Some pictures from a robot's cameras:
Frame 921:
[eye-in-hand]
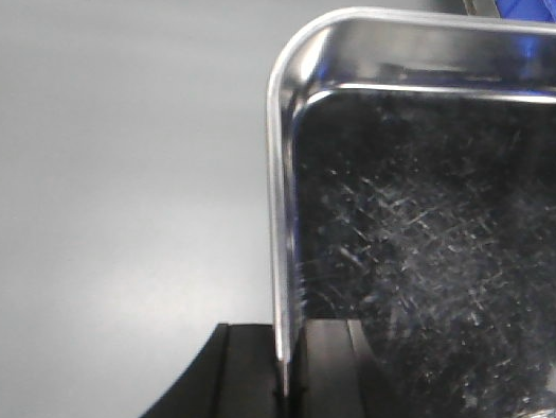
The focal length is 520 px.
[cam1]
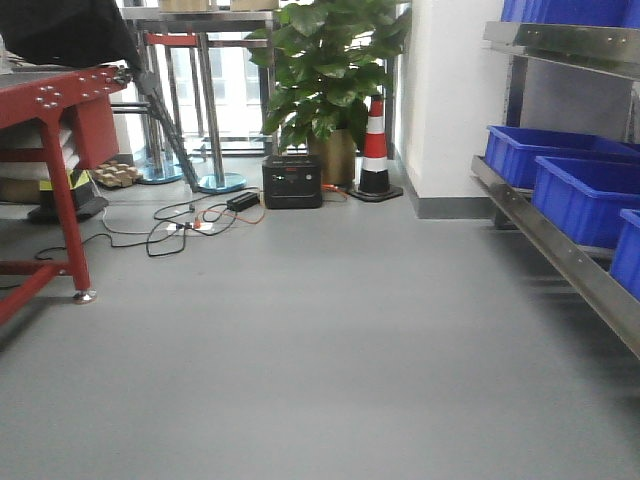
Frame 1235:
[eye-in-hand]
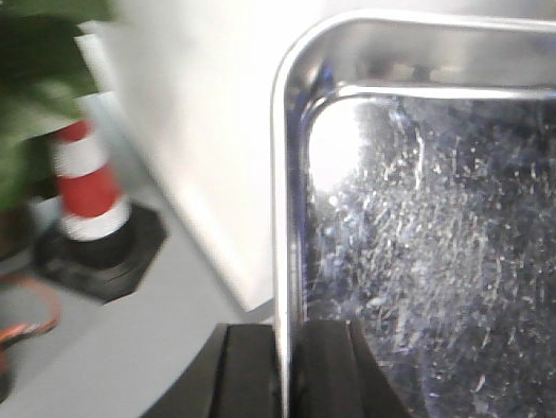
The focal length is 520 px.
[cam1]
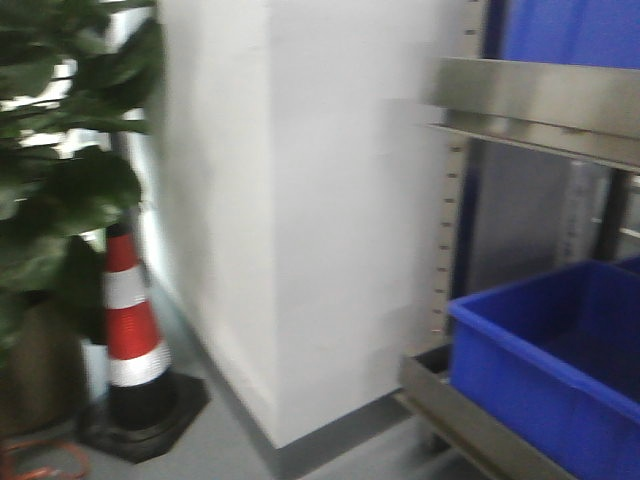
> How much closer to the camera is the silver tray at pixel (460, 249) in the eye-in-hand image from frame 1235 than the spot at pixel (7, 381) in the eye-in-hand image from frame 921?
91.0 cm.
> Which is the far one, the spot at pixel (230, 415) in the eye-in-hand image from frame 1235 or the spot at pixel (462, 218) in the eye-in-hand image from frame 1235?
The spot at pixel (462, 218) in the eye-in-hand image from frame 1235.
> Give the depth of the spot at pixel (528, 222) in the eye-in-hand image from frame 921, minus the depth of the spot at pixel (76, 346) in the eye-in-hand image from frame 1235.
-88.2 cm.
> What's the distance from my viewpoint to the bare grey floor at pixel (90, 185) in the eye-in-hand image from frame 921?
Approximately 124.5 cm.
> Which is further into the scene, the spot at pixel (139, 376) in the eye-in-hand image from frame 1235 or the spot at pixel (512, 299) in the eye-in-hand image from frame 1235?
The spot at pixel (139, 376) in the eye-in-hand image from frame 1235.
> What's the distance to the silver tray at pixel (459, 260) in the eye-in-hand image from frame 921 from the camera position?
Approximately 15.9 cm.
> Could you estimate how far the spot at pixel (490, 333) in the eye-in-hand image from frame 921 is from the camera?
Approximately 15.3 cm.
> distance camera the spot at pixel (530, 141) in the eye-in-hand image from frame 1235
Approximately 17.1 cm.
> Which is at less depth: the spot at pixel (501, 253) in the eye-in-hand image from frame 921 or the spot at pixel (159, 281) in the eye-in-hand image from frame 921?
The spot at pixel (501, 253) in the eye-in-hand image from frame 921.
